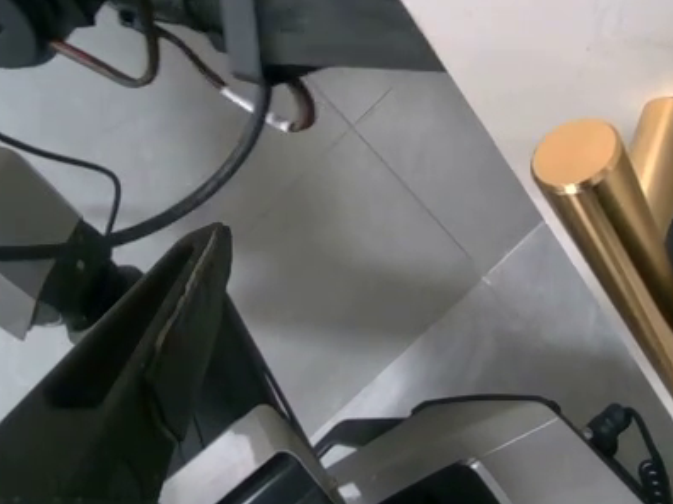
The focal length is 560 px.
The spot at <488, 375> — depth? Tell me briefly.

Roughly 81.1 centimeters.

How far into the scene is the spot at <327, 162>, counting from the camera? Answer in a sentence.

It's 68.2 centimeters away.

hey which is further back, the spot at <493, 260> or the spot at <301, 209>
Answer in a sentence.

My answer is the spot at <493, 260>.

So how far is the spot at <189, 89> from the spot at <327, 162>? Answer in a sentence.

The distance is about 17.1 centimeters.

Given the spot at <590, 336> and the spot at <189, 89>, return the one farther from the camera. Answer in a sentence.

The spot at <590, 336> is deeper.

I'd like the distance from the camera to the spot at <629, 397>. Tell me briefly.

Maybe 66.2 centimeters.

how far apart the spot at <629, 397> and the spot at <301, 209>
Answer in a sentence.

It's about 48.1 centimeters.

